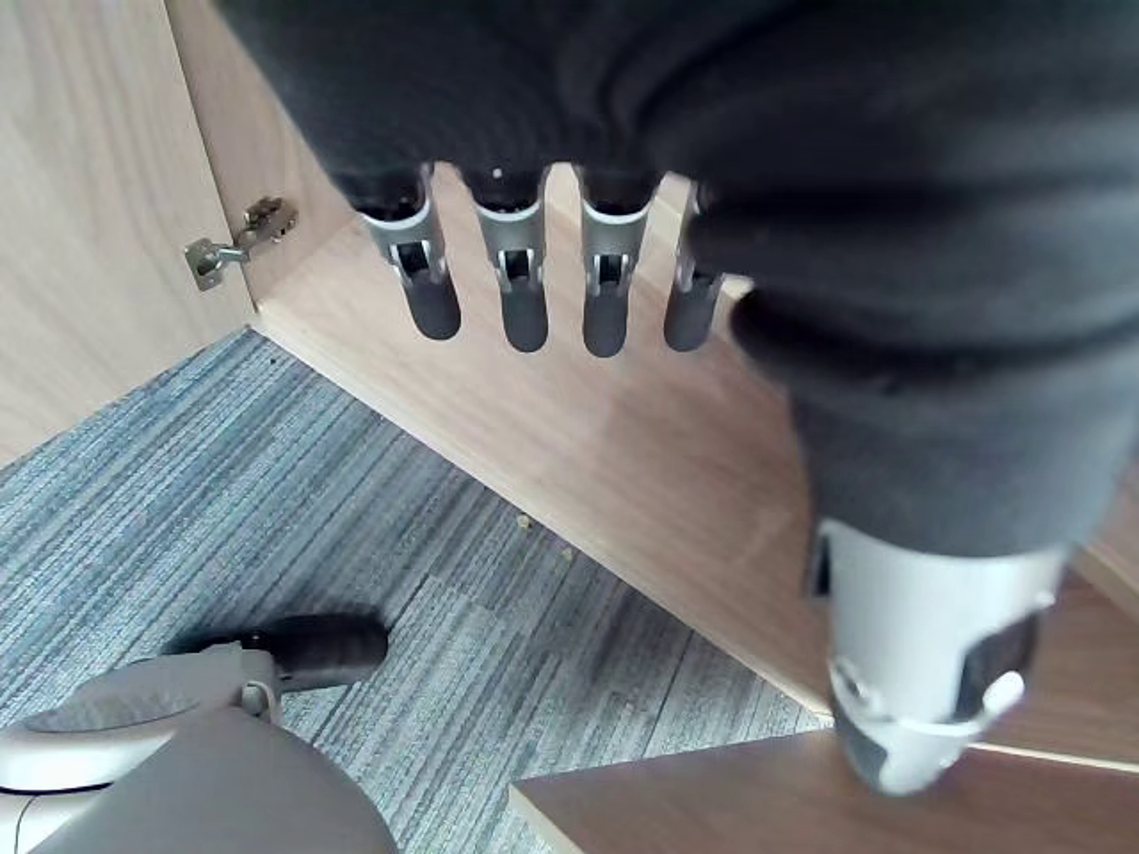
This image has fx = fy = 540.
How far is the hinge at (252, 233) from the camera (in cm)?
44.6
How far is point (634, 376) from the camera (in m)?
0.663
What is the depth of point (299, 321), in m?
0.544
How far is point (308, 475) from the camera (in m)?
0.567
